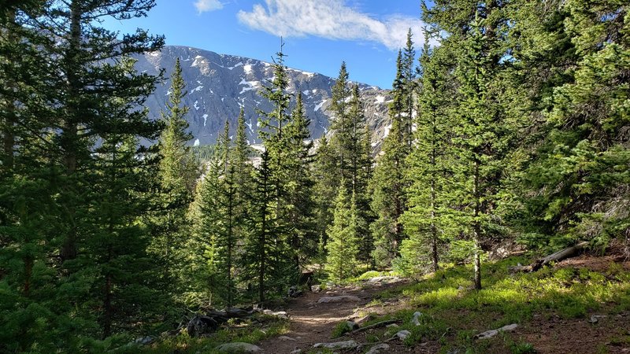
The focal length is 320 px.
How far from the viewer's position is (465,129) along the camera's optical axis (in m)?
12.3

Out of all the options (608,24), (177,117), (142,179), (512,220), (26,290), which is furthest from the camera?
(177,117)

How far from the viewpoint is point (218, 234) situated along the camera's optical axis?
2238 cm

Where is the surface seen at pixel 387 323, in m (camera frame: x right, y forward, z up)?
(2.61, 11.59, -5.26)

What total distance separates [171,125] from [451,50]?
32238mm

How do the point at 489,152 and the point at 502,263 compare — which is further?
the point at 502,263

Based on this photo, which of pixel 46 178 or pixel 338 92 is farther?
pixel 338 92

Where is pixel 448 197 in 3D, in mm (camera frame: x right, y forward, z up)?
(5359, 12992, -806)

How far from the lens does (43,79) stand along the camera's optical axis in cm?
1250

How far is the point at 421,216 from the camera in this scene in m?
19.7

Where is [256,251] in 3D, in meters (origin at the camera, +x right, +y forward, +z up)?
(-3.30, 18.22, -4.19)

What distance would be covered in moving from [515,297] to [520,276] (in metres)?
2.45

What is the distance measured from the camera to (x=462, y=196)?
12688 mm

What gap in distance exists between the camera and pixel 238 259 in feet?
61.4

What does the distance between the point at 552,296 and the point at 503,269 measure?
4906 millimetres

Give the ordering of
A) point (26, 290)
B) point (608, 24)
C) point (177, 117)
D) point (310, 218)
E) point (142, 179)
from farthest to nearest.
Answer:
point (177, 117) → point (310, 218) → point (142, 179) → point (608, 24) → point (26, 290)

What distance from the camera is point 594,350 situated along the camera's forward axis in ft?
21.4

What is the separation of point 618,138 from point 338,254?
21.9m

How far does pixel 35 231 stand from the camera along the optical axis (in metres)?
4.77

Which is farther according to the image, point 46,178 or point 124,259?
point 124,259

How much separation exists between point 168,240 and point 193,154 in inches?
1912

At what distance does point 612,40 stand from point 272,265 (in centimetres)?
1700

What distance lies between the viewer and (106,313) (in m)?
10.3
